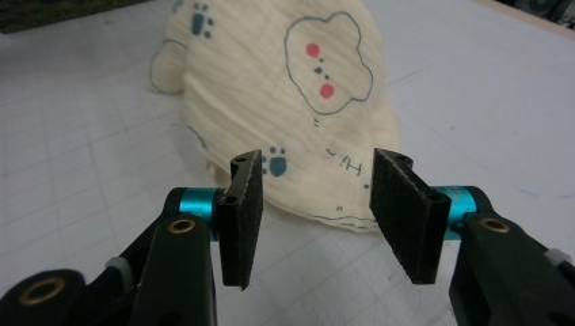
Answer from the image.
Length of the straight line joining the surface at x=233, y=302 and the surface at x=113, y=143?
(A) 5.4 in (B) 2.8 in
-> (A) 5.4 in
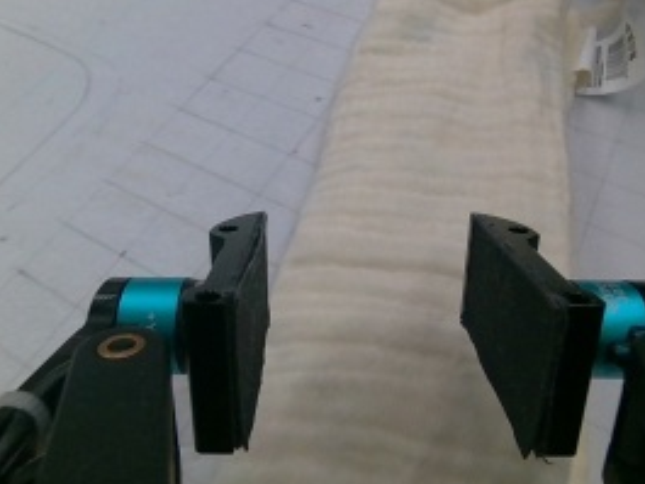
Length of the straight line joining the surface at x=585, y=98 and the surface at x=166, y=193?
(A) 3.1 in (B) 6.0 in
-> (B) 6.0 in
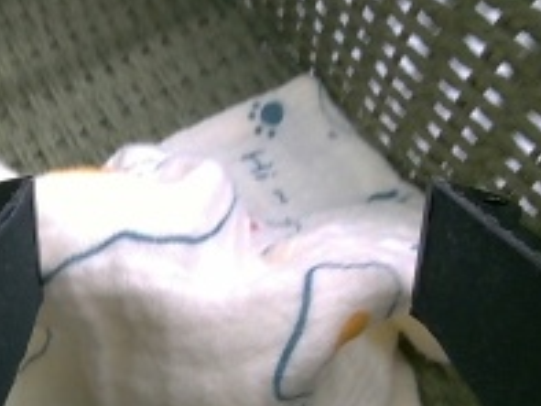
Length of the straight line joining the basket wall located at x=438, y=26 and the surface at x=278, y=113?
(A) 5.1 in (B) 3.2 in
-> (B) 3.2 in
